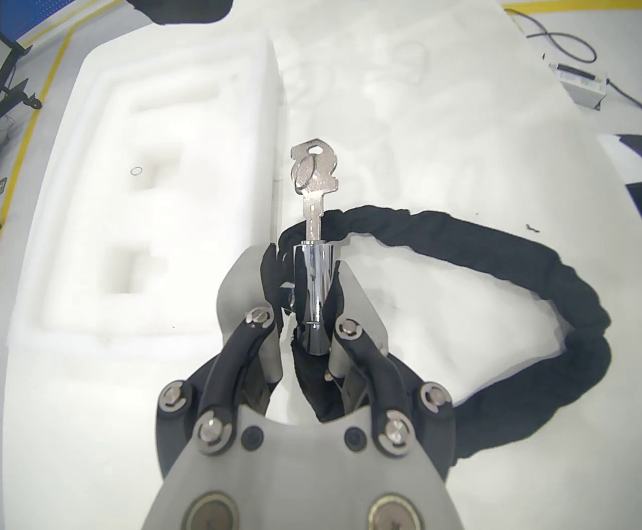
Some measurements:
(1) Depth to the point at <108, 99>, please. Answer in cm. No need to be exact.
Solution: That's 24 cm.
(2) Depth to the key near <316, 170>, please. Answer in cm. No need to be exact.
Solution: That's 12 cm.
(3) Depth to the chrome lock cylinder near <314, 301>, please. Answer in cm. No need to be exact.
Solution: That's 11 cm.
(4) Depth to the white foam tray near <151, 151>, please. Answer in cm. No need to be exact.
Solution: That's 21 cm.
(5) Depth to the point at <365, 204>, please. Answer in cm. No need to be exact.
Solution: That's 20 cm.
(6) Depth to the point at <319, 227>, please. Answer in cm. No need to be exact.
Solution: That's 12 cm.
